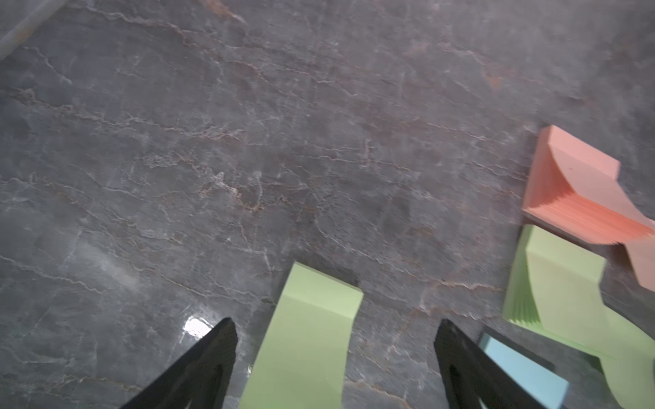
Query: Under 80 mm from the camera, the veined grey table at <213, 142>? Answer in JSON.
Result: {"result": false}
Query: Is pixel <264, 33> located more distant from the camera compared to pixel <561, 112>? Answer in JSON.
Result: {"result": false}
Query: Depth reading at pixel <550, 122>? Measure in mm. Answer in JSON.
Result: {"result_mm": 208}
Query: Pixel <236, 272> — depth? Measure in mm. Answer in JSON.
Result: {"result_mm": 152}
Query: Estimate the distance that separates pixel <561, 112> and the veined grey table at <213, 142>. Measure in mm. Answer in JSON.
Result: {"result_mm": 301}
